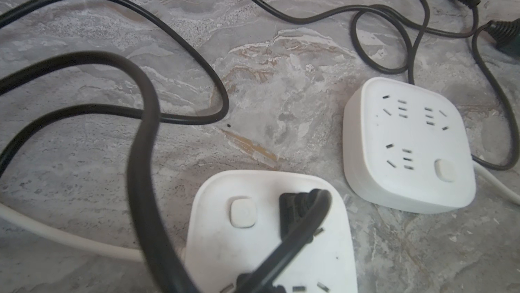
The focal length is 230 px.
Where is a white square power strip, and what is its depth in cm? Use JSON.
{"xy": [409, 170], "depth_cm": 16.4}
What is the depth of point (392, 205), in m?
0.18
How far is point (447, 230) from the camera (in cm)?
19.0
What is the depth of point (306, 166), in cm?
18.2
